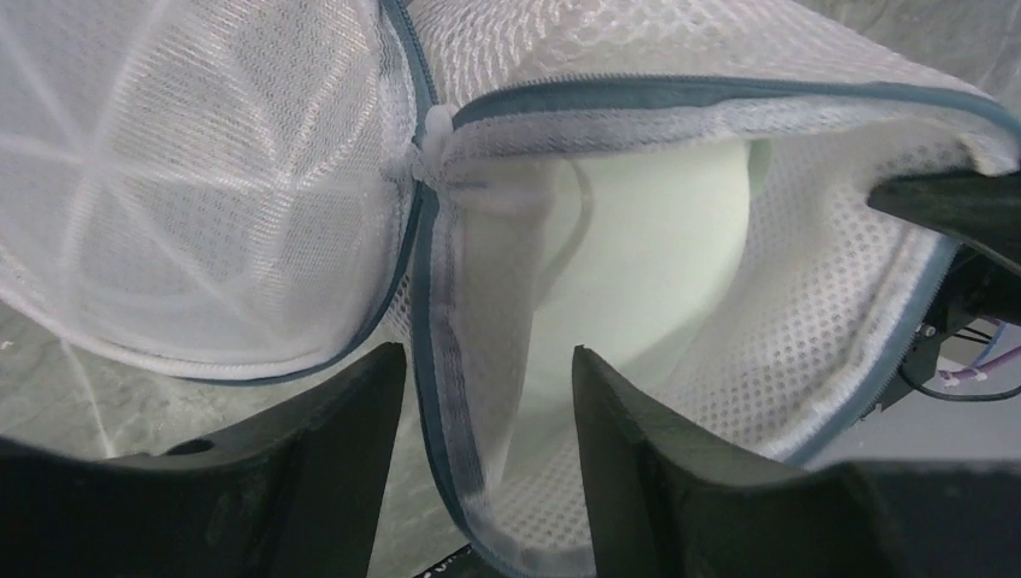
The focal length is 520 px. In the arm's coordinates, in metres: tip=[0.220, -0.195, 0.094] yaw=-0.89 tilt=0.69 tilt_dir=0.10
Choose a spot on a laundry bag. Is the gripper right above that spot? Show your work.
Laundry bag: at (526, 180)
Going straight down, the gripper lands at: (487, 353)
Gap right in the image ≈ 0.000 m
Gap up in the image ≈ 0.051 m
Image right, in the arm's axes = (cos(yaw), sin(yaw)) = (cos(-0.89), sin(-0.89)) = (0.629, -0.777)
Image up, in the arm's axes = (-sin(yaw), cos(yaw)) = (0.777, 0.629)
Move = gap right × image right + gap up × image up = 0.000 × (0.629, -0.777) + 0.051 × (0.777, 0.629) = (0.040, 0.032) m
New position = tip + move = (0.220, -0.195) + (0.040, 0.032) = (0.260, -0.163) m
Distance to move = √(0.040² + 0.032²) = 0.051 m
Lined up (within 0.02 m)? 0.051 ≥ 0.02, so no
